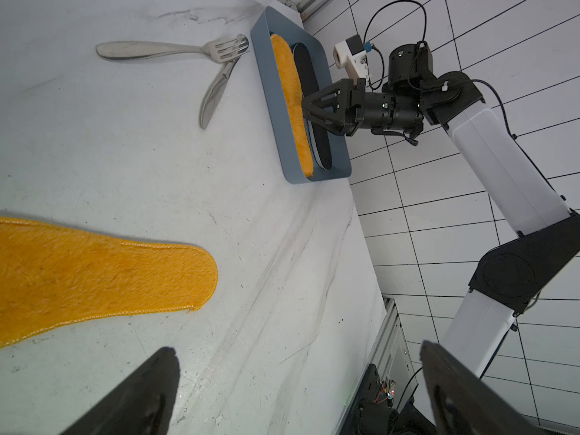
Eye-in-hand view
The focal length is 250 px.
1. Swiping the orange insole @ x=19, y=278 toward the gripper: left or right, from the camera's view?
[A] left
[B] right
B
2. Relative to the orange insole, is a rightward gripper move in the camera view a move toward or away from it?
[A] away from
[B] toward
A
